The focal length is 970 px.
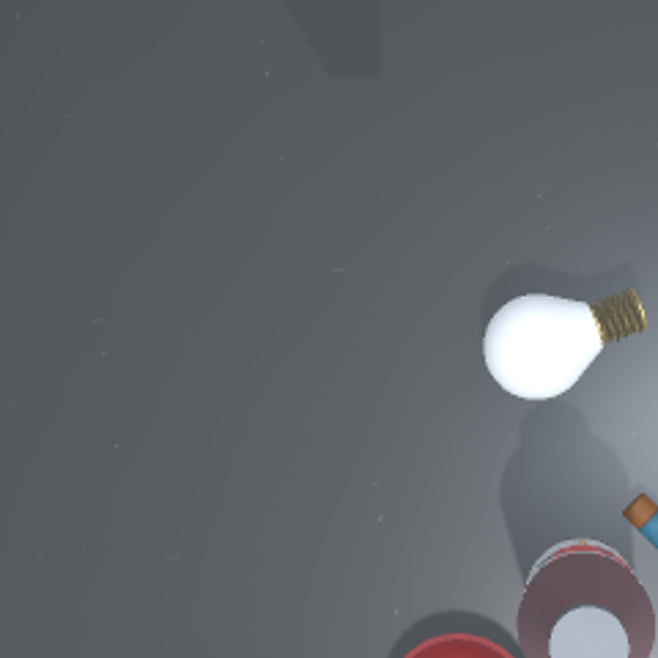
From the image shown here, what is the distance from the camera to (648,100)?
548 millimetres

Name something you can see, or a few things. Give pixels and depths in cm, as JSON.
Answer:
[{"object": "bottle", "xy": [585, 629], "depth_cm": 35.0}, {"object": "bulb", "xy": [555, 338], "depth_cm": 48.7}]

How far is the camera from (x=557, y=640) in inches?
13.87

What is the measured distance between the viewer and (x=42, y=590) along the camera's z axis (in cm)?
59.2

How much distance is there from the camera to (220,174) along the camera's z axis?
60.4 cm
